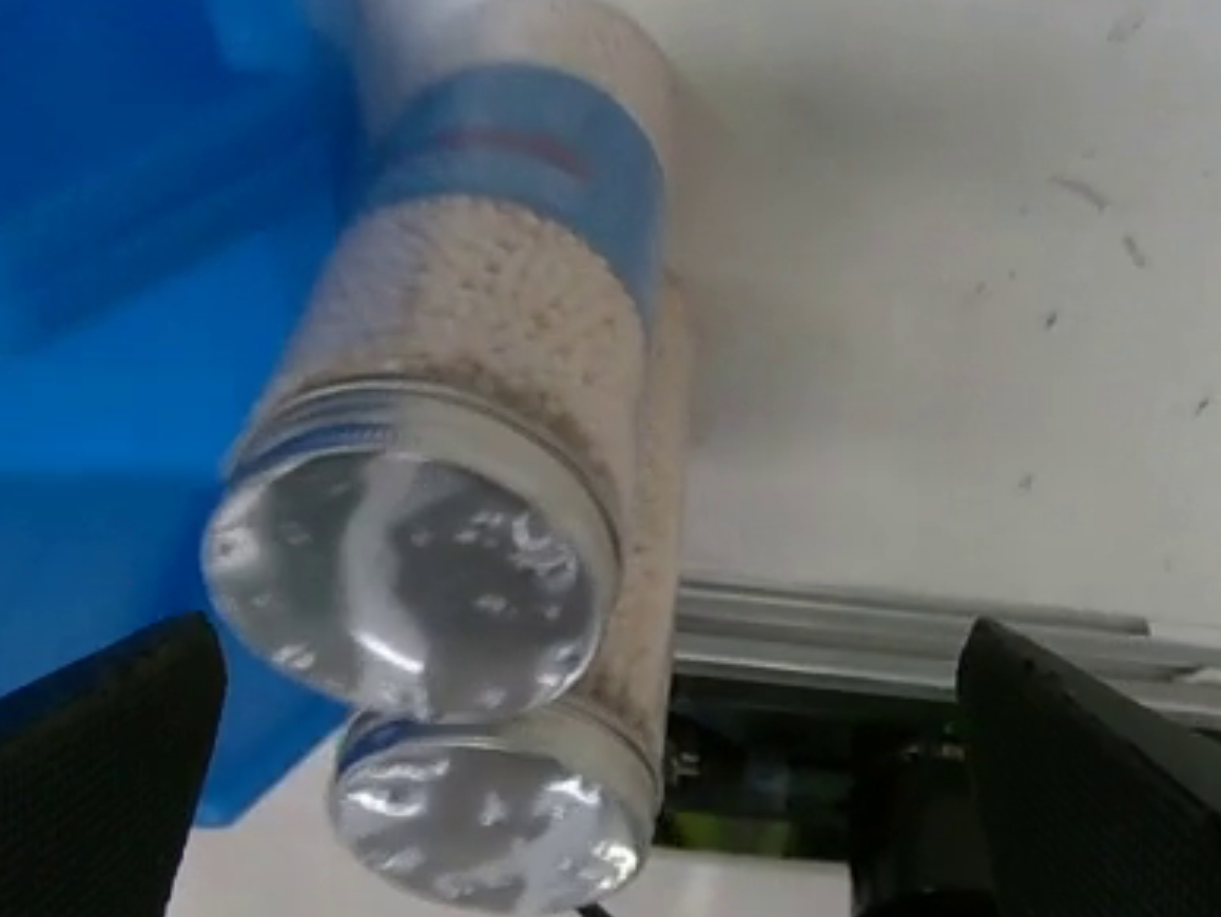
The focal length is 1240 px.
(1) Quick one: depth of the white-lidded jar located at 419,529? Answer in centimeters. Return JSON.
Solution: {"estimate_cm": 16.6}
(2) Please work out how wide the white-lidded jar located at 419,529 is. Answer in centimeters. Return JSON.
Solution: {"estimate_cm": 5.2}
